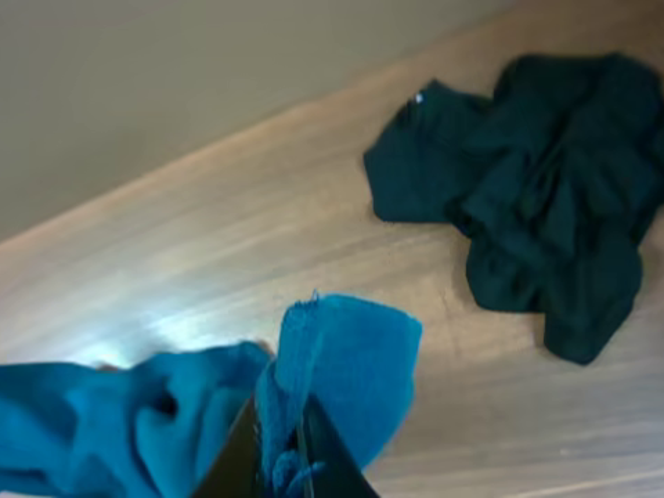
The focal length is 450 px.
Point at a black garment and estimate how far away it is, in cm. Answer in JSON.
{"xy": [545, 166], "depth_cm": 41.4}
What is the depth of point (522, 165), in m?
0.421
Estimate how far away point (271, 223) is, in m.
0.576
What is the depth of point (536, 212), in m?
0.417
